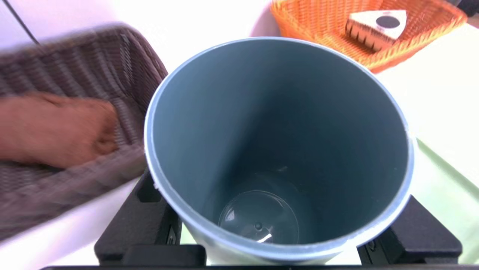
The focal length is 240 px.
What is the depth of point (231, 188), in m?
0.166
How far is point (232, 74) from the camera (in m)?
0.102
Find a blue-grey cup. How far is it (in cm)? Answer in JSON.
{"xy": [277, 150], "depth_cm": 14.3}
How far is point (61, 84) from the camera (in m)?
0.309
